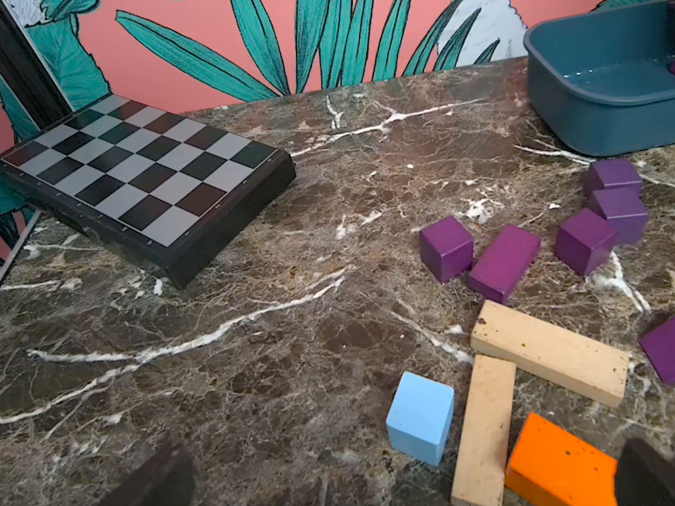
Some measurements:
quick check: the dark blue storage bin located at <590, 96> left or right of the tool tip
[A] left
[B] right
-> [B]
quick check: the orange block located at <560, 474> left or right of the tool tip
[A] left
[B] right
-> [B]
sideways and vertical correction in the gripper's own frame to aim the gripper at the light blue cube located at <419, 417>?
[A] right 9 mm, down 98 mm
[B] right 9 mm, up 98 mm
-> [A]
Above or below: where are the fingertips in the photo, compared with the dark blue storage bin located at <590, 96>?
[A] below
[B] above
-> [A]
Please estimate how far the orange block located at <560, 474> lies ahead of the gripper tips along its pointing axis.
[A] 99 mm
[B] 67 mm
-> [B]
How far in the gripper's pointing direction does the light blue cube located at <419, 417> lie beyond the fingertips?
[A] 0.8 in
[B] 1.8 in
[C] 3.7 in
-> [C]
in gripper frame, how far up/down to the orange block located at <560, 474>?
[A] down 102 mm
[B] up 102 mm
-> [A]
